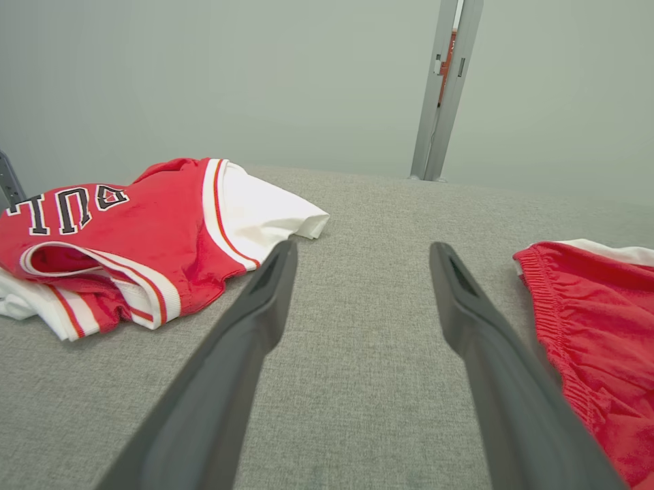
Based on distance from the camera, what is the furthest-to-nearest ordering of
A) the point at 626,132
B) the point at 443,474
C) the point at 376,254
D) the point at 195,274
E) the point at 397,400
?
the point at 626,132 → the point at 376,254 → the point at 195,274 → the point at 397,400 → the point at 443,474

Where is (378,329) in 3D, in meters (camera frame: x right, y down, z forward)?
(0.036, 0.058, 0.228)

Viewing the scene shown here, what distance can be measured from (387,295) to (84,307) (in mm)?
207

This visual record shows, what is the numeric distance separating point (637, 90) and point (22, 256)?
3.253ft

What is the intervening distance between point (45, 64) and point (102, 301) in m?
0.75

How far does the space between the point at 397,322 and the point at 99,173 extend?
871mm

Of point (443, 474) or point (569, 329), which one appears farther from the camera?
point (569, 329)

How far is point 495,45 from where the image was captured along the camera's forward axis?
60.3 cm

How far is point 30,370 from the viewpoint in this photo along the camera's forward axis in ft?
0.68

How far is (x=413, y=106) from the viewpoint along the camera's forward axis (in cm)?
68.4

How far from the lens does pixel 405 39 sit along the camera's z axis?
61.5 cm

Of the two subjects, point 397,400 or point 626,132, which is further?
point 626,132

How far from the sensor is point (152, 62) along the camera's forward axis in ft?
2.20

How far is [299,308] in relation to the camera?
0.794 ft

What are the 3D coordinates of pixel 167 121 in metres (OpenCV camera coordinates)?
(-0.348, -0.272, 0.739)

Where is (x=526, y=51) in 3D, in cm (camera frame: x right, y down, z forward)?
(39.2, -38.2, 60.2)

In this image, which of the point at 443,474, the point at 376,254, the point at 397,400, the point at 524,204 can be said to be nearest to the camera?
the point at 443,474

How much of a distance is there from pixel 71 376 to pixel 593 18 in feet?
2.95

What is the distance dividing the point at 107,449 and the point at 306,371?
0.11m

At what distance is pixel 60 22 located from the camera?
2.090 ft

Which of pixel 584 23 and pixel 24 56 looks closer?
pixel 584 23

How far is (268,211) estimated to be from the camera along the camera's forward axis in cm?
29.7

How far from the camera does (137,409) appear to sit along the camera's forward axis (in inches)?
7.45
